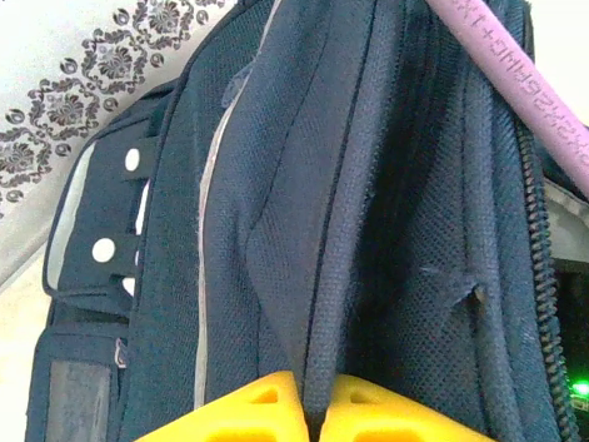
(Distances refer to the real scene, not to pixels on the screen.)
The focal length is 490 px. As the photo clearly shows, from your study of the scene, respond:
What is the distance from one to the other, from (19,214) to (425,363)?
1.541 feet

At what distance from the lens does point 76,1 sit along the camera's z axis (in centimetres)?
38.0

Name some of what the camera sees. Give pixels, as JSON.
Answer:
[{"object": "purple cable", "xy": [544, 92]}]

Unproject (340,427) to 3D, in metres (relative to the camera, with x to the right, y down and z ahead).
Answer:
(0.007, 0.030, 0.070)

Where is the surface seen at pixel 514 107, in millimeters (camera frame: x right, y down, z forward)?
(41, -21, 89)

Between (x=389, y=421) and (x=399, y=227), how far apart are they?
4.2 cm

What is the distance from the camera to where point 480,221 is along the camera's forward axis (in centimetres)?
8.6

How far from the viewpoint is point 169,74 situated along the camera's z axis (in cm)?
48.0

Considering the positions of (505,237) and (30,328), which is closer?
(505,237)

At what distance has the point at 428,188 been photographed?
9.8 centimetres

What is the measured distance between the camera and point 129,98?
1.533 ft

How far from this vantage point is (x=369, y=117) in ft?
0.289

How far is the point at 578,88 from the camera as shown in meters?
0.390

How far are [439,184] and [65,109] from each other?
416 millimetres

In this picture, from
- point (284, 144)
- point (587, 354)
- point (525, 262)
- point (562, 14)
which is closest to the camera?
point (525, 262)

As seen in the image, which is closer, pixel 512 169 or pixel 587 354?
pixel 512 169

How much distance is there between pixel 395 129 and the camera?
0.104 metres

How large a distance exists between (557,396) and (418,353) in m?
0.025
